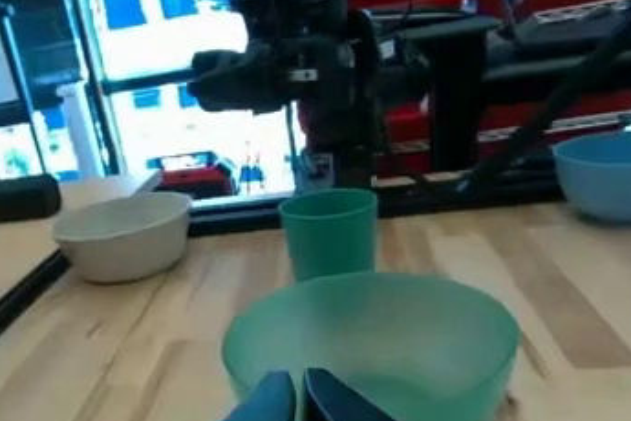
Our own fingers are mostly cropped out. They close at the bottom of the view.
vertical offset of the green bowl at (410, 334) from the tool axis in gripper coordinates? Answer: down 3.9 inches
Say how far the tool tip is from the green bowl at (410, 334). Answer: 11.8 inches
